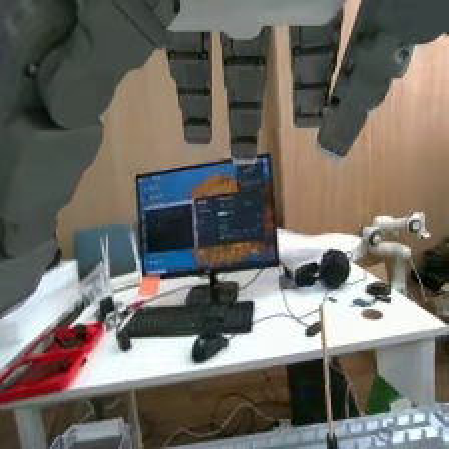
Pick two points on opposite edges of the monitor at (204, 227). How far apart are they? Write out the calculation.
Physical size ≈ 53.0 cm
Edge pixels: (141, 232), (273, 222)
Size in the image = √((273 - 141)² + (232 - 222)²) = 132 px
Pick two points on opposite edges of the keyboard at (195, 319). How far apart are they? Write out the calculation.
Physical size ≈ 43.3 cm
Edge pixels: (126, 324), (250, 316)
Size in the image = √((250 - 126)² + (324 - 316)²) = 124 px
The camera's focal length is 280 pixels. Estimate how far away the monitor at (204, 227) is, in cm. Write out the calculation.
Distance = focal length × physical size / size in the image = 280 × 53.0 / 132 = 112.4 cm
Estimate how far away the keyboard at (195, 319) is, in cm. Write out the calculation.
Distance = focal length × physical size / size in the image = 280 × 43.3 / 124 = 97.8 cm
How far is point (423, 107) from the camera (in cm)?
258.0
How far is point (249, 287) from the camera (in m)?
1.135
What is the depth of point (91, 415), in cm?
165.3
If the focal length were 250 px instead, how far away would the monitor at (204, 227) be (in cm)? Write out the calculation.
Distance = focal length × physical size / size in the image = 250 × 53.0 / 132 = 100.4 cm
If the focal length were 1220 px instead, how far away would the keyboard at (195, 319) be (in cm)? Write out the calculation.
Distance = focal length × physical size / size in the image = 1220 × 43.3 / 124 = 426.0 cm
